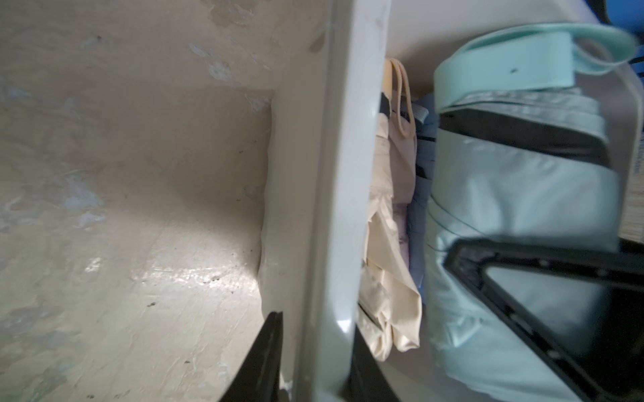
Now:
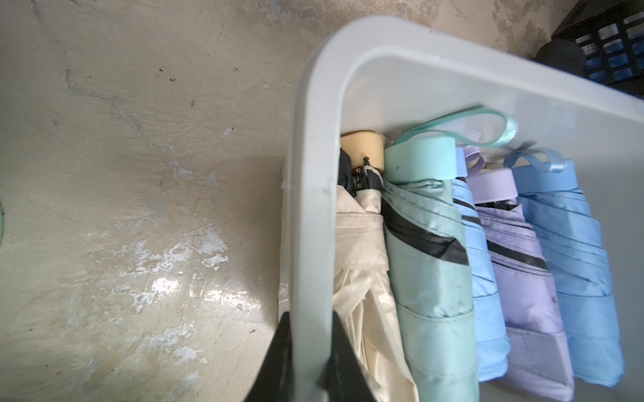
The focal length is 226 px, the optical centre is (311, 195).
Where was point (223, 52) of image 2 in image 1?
out of view
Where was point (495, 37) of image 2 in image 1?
out of view
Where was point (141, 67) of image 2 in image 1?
out of view
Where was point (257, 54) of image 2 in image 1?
out of view
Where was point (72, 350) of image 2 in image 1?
out of view
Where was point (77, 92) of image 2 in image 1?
out of view
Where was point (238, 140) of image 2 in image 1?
[99, 55]
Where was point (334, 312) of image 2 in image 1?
moved
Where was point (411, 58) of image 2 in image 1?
out of view
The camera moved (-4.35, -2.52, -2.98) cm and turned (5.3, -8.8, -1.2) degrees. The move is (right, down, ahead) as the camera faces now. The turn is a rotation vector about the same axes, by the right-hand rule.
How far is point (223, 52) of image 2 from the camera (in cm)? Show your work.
Match in image 1: out of view, so can't triangulate
Depth by eye: about 18.7 cm
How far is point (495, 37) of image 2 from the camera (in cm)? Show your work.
Match in image 1: out of view, so can't triangulate
Depth by eye: about 28.7 cm
